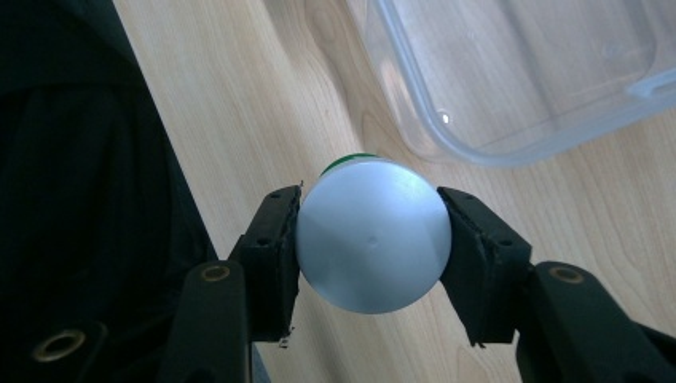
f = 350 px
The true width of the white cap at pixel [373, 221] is 38 millimeters.
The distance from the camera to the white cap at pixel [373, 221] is 84 millimeters.
